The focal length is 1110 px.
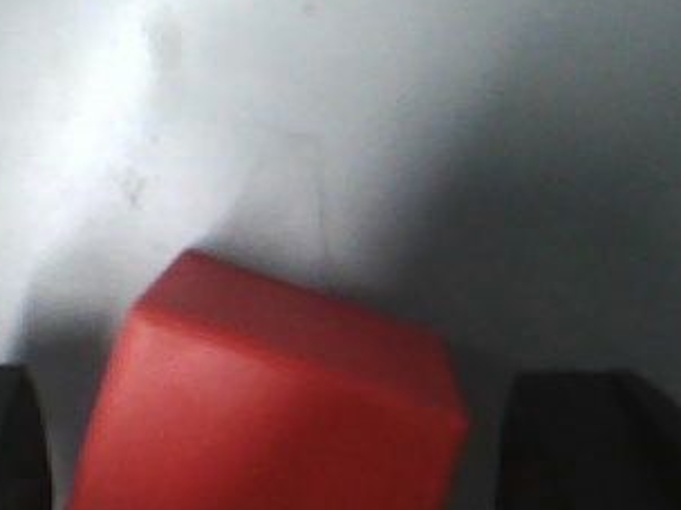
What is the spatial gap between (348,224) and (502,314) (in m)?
0.022

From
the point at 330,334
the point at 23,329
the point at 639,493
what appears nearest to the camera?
the point at 639,493

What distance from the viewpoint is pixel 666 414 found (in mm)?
107

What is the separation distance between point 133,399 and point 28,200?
1.65 inches

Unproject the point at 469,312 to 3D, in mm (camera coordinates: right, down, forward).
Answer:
(16, 7, 141)

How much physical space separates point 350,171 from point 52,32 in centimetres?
4.1

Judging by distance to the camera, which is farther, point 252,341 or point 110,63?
point 110,63

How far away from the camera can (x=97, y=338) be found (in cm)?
14.2

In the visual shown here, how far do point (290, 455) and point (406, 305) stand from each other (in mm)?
36

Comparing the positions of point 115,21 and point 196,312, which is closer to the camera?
point 196,312

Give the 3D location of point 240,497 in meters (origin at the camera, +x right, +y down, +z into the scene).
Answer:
(-0.010, 0.023, 0.110)

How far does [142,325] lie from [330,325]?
0.083 ft

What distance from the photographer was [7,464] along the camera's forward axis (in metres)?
0.105

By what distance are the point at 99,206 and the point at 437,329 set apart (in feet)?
0.148

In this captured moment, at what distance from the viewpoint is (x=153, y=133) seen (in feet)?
0.454

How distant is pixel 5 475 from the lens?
104 millimetres

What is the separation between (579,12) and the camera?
0.444 feet

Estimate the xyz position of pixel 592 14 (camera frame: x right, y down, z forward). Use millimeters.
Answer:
(30, -29, 135)

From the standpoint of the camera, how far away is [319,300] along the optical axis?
0.136m

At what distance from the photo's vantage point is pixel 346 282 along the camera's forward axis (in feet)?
0.461

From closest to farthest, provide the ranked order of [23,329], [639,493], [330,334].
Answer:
1. [639,493]
2. [330,334]
3. [23,329]

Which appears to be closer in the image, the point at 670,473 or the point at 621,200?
the point at 670,473

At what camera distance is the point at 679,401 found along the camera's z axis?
0.141 meters
